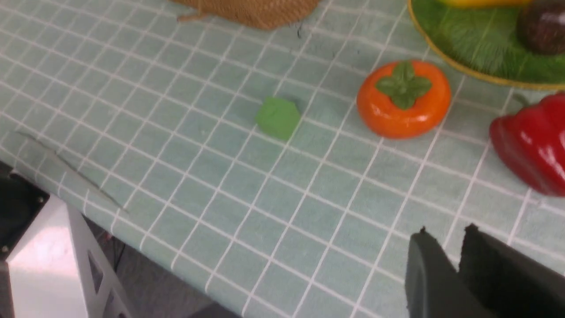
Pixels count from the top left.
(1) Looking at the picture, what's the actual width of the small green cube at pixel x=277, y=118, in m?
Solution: around 0.045 m
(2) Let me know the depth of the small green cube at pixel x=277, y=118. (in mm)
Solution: around 436 mm
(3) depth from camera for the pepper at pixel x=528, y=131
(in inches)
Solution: around 13.2 in
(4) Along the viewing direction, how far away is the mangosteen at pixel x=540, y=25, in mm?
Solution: around 387 mm
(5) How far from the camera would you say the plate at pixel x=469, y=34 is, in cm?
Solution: around 45.5 cm
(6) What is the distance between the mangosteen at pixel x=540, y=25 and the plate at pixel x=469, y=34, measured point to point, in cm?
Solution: around 7.9 cm
